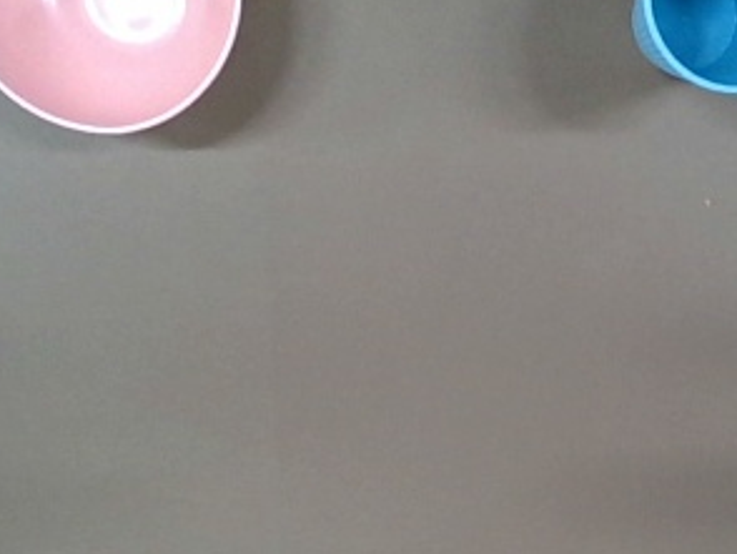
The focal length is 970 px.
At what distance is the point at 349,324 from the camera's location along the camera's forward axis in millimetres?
541

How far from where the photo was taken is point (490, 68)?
514mm

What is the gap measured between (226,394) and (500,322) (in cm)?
15.8

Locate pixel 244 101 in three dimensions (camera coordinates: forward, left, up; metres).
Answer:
(0.528, 0.063, 0.090)

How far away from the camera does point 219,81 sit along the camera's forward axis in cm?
52.8

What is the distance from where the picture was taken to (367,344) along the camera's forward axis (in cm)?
54.1

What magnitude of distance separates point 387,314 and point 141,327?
0.444ft

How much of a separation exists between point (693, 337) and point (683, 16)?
0.171 m

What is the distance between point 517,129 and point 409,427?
0.175 metres

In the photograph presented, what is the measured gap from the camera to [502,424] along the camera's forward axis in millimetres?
541

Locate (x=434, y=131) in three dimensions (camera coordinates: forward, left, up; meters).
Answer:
(0.522, -0.036, 0.076)

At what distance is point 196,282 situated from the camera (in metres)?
0.545

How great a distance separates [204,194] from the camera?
538 millimetres

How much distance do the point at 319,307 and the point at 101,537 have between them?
0.620ft

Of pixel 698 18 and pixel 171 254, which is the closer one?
pixel 698 18

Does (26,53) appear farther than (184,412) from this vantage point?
No

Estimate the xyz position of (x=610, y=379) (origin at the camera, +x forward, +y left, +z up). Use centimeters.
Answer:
(53.2, -13.6, -5.8)

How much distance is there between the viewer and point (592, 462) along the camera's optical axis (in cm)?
54.0

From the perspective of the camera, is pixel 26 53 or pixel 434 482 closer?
pixel 26 53

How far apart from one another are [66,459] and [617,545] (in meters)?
0.321

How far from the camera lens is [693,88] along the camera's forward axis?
0.506m
